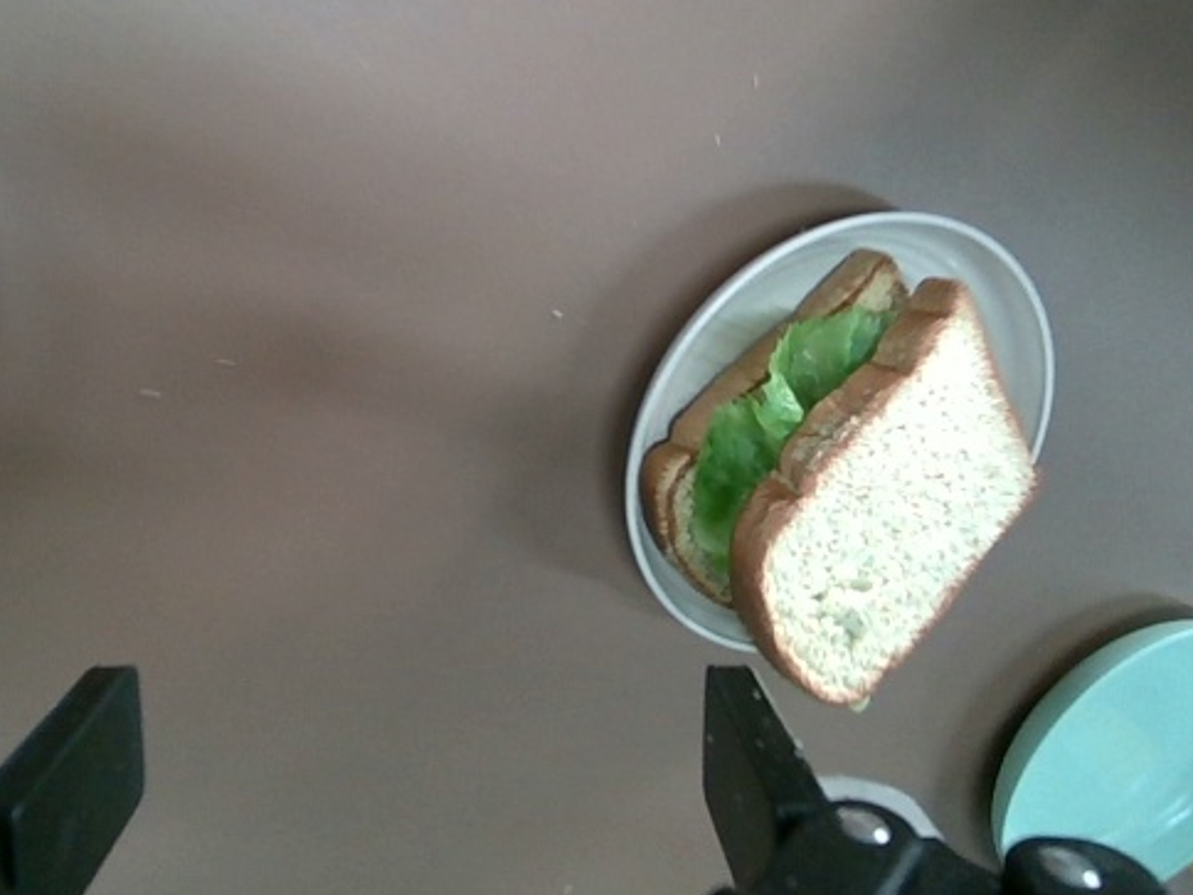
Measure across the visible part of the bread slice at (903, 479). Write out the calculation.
True size ≈ 14.0 cm
Opposite edges: (761, 651), (995, 371)
Size in pixels = √((995 − 761)² + (651 − 371)²) = 365 px
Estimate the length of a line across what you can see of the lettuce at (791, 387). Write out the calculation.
True size ≈ 10.5 cm
Opposite edges: (692, 531), (846, 308)
Size in pixels = √((846 − 692)² + (531 − 308)²) = 271 px
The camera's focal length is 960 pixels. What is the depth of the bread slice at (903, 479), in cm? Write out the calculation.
Distance from the camera = focal length × true size / size in pixels = 960 × 14.0 / 365 = 36.8 cm
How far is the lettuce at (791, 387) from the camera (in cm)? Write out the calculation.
Distance from the camera = focal length × true size / size in pixels = 960 × 10.5 / 271 = 37.2 cm
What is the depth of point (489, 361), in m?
0.362
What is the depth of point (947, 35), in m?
0.370
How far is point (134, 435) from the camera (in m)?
0.332
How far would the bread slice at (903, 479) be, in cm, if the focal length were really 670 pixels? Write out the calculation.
Distance from the camera = focal length × true size / size in pixels = 670 × 14.0 / 365 = 25.7 cm
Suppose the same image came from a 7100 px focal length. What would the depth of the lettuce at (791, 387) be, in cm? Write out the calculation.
Distance from the camera = focal length × true size / size in pixels = 7100 × 10.5 / 271 = 275.1 cm
